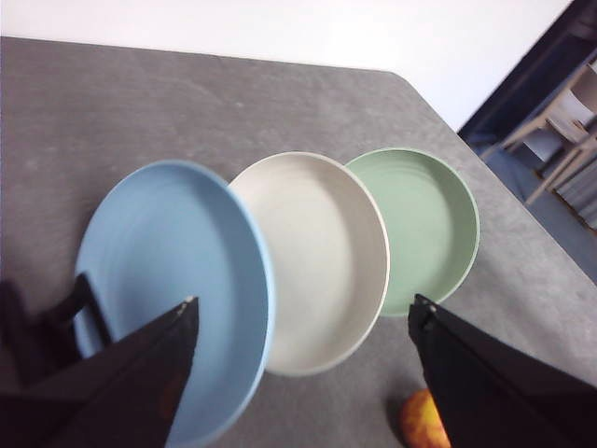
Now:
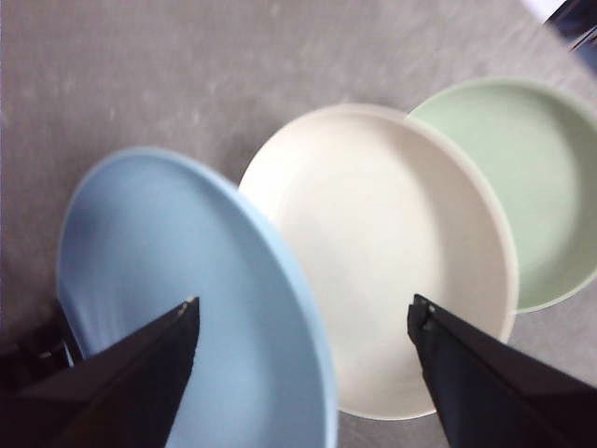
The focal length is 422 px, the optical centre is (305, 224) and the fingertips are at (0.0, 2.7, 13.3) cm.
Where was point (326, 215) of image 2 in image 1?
[275, 231]
